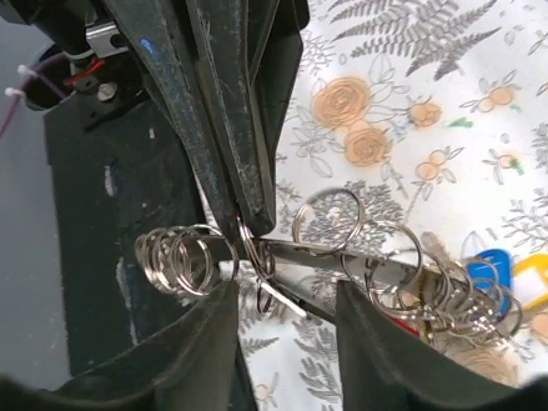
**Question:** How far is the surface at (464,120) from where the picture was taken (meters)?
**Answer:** Roughly 0.283m.

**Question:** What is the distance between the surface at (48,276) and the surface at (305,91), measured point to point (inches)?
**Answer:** Somewhere around 9.4in.

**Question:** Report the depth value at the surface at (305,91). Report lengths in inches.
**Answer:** 13.5in or so.

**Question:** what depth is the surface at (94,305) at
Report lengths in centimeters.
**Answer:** The surface at (94,305) sits about 34.4cm away.

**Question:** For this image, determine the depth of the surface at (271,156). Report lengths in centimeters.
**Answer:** It's roughly 14.0cm from the lens.

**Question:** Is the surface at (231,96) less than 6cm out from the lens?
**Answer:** No.

